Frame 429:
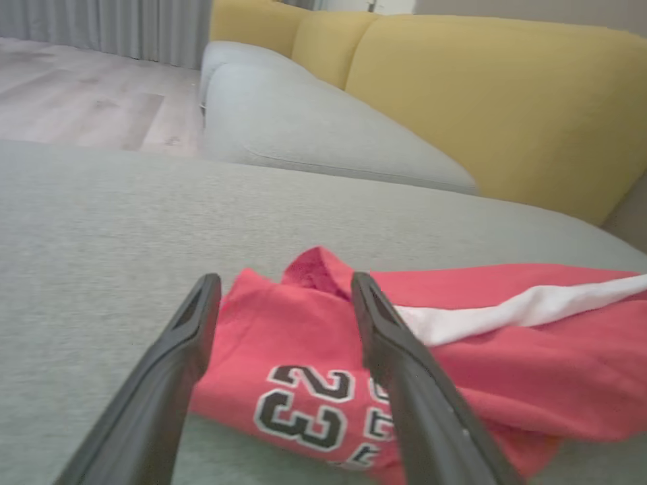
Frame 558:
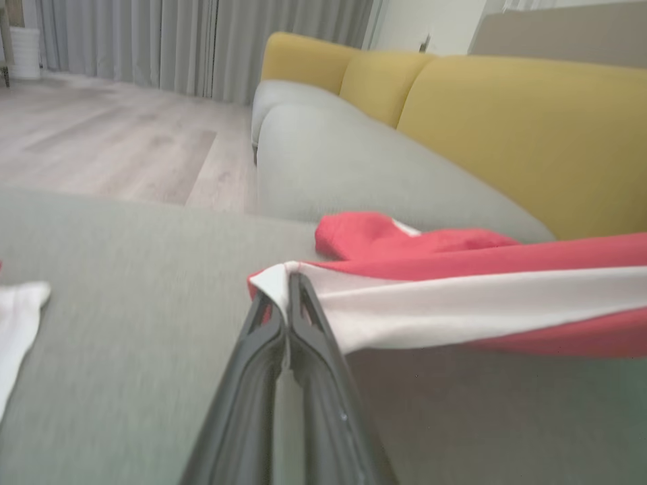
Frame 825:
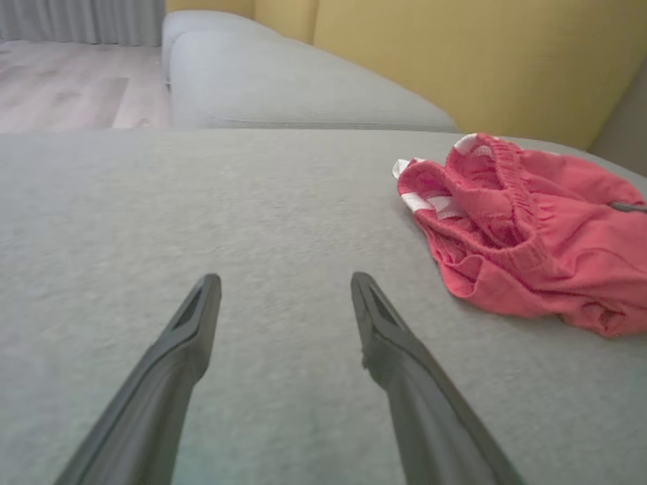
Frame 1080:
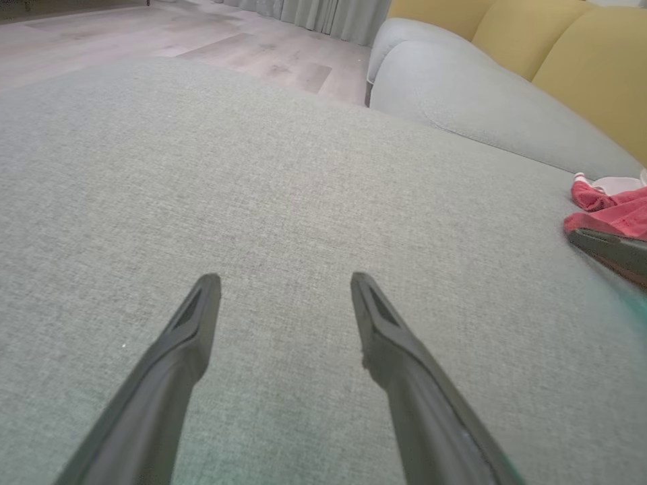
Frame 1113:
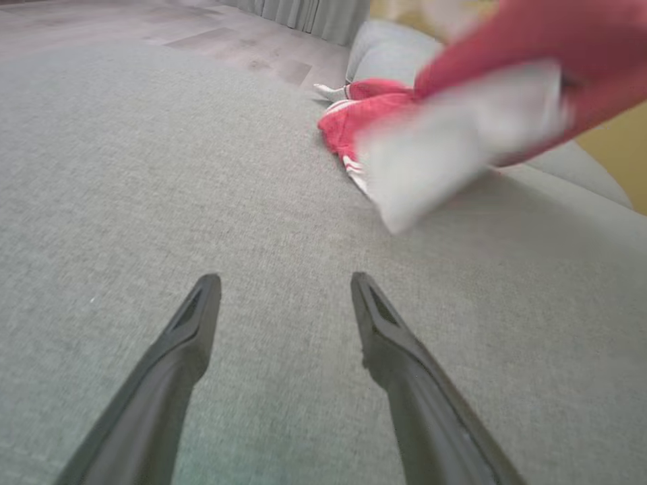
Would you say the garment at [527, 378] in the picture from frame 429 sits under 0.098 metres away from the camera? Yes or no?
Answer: No
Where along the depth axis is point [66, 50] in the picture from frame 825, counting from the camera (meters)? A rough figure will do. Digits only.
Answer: 2.3
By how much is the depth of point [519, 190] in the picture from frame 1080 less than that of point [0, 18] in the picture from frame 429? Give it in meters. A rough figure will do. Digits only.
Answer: 2.1
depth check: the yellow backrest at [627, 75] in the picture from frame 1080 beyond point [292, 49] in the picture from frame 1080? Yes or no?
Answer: No
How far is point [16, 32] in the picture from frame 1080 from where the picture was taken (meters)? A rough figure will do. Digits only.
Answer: 1.3
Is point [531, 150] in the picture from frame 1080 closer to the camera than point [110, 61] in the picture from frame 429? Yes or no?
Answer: Yes
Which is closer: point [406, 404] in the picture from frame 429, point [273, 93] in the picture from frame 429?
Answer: point [406, 404] in the picture from frame 429
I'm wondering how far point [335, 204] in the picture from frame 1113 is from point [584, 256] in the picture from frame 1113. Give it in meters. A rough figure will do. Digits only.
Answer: 0.2
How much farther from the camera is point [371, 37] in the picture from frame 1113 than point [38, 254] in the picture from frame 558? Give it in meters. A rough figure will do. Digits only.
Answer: 1.5
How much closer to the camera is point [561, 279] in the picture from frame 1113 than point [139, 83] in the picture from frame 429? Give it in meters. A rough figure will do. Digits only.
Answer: 1.9
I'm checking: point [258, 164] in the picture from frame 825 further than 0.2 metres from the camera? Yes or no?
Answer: Yes
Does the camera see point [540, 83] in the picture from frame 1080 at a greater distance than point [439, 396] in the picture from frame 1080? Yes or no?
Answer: Yes
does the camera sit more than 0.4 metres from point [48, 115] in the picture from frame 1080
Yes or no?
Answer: No
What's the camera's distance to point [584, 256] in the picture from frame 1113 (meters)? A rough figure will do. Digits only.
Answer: 0.3
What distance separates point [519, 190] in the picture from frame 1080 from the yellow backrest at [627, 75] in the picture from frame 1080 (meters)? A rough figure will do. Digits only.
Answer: 1.0
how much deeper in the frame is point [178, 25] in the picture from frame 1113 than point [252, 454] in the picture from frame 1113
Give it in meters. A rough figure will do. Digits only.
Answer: 1.9
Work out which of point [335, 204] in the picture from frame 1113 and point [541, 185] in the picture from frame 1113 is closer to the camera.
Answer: point [335, 204] in the picture from frame 1113
